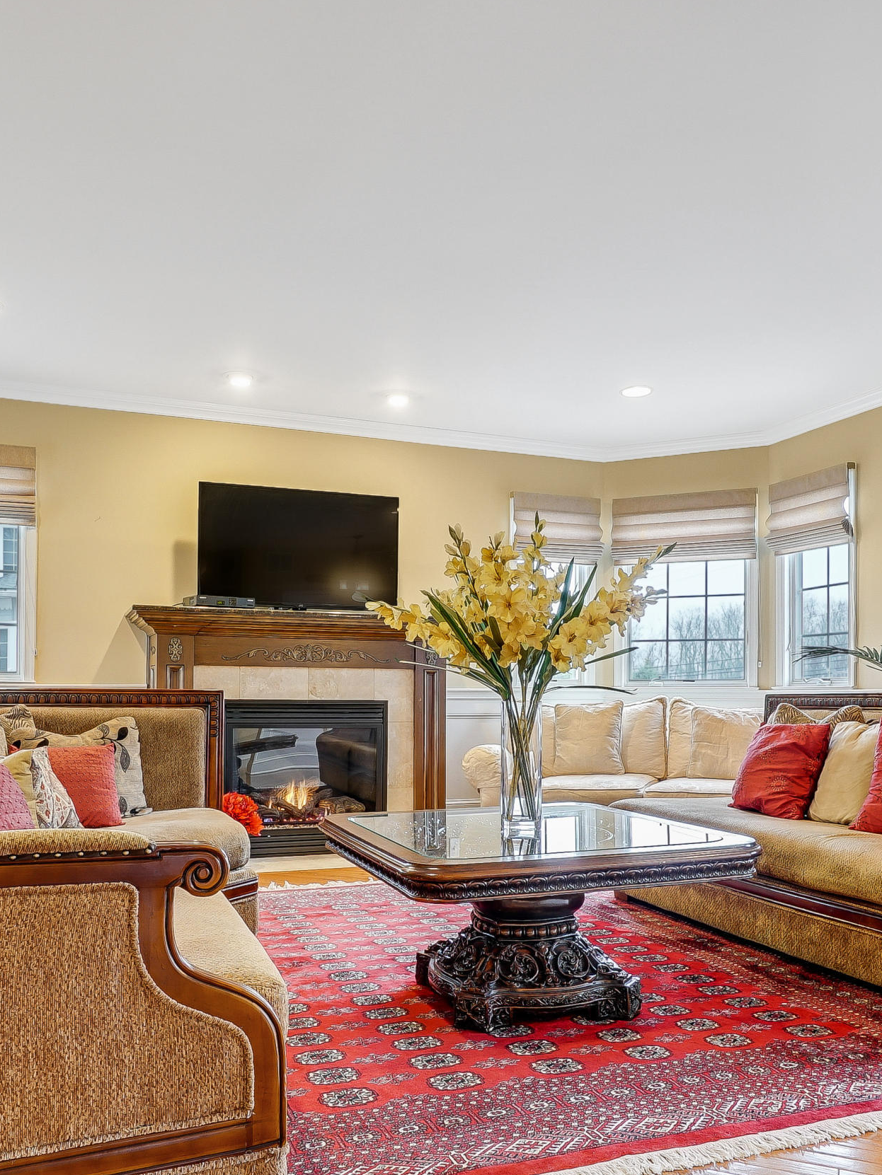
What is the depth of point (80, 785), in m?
3.550
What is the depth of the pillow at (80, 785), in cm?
361.5
